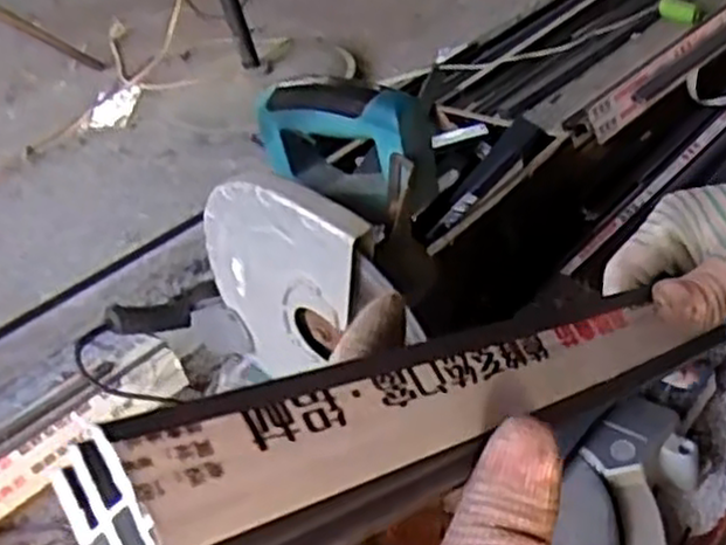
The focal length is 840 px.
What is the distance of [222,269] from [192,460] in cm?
60.2

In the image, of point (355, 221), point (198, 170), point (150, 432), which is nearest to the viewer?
point (150, 432)

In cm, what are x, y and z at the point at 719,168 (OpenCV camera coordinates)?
(59.0, -17.4, 131.4)

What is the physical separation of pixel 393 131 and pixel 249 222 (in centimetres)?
13.7

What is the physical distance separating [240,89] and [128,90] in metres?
0.275

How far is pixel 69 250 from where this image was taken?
1513 millimetres

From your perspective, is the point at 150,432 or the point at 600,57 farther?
the point at 600,57

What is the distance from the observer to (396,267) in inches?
29.59

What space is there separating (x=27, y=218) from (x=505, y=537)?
59.87 inches

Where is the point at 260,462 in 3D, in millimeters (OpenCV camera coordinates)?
(-21, 42, 192)

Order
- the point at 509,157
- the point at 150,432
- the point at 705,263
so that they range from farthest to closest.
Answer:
the point at 509,157 > the point at 705,263 > the point at 150,432

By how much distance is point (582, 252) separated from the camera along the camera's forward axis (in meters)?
1.143

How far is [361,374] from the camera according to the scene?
228 millimetres

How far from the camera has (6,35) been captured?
7.683 ft

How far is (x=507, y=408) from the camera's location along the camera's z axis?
25.8 centimetres

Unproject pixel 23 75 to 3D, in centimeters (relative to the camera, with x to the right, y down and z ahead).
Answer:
(-72.7, -43.5, 208.1)

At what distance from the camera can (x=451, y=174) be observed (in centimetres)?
111.5

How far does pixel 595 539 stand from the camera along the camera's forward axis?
2.429 ft

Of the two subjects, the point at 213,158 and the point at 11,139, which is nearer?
the point at 213,158

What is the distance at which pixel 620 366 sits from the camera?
0.318 meters

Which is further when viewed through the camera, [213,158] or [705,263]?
[213,158]

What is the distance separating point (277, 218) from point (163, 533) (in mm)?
489

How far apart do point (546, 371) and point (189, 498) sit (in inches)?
5.73
